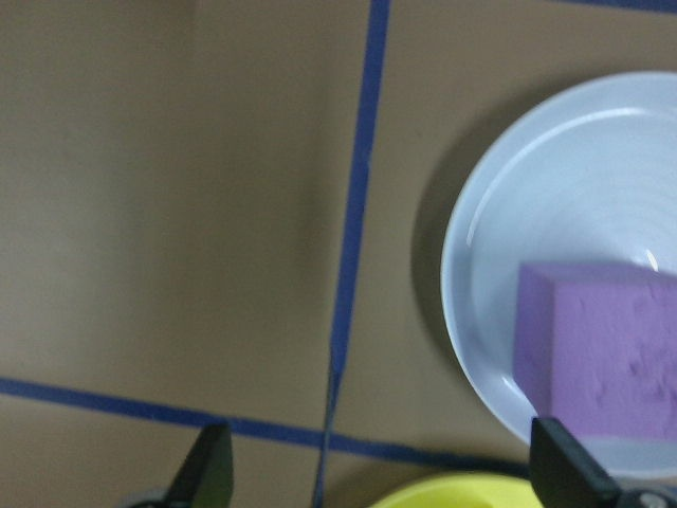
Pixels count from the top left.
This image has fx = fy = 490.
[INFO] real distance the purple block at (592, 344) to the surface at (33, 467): 31.4 centimetres
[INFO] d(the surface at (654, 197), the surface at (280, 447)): 23.7 centimetres
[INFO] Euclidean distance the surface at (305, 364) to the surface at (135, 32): 20.1 centimetres
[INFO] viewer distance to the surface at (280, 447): 27.6 centimetres
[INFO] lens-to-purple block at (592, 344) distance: 21.1 centimetres
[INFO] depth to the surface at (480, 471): 27.0 centimetres
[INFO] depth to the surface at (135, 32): 26.1 centimetres
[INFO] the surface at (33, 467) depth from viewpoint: 28.8 centimetres
